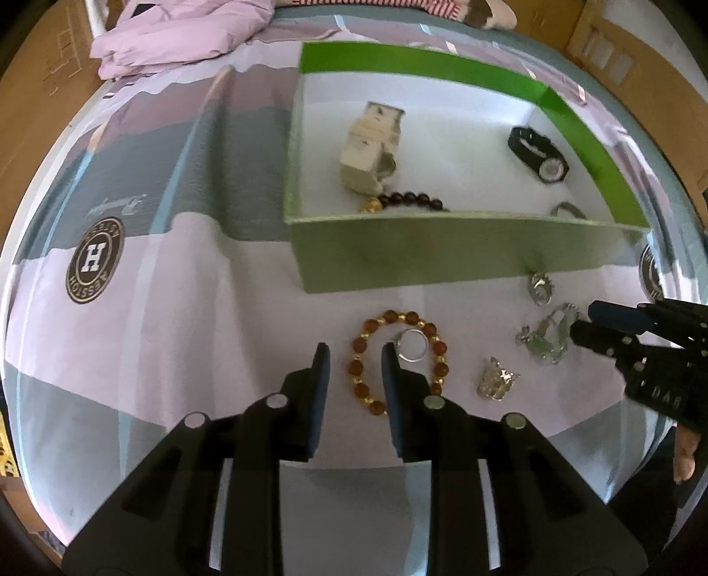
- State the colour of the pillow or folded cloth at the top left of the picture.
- It is pale pink.
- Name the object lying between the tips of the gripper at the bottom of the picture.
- It is a beaded bracelet, with a plain ring lying beside it.
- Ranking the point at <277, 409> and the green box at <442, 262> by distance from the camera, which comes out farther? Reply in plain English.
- For the point at <277, 409> versus the green box at <442, 262>, the deeper object is the green box at <442, 262>.
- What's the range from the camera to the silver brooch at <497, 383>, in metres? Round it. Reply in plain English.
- The scene depth at the silver brooch at <497, 383> is 0.14 meters.
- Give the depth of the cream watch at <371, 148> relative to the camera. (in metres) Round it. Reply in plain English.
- Looking through the camera, the cream watch at <371, 148> is about 0.13 meters away.
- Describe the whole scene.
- An open box holding watches and other jewellery sits on a striped bedspread, with more small pieces of jewellery lying in front of it. A black gripper reaches in from the bottom, and another one, with part of a hand near it, is at the right edge.
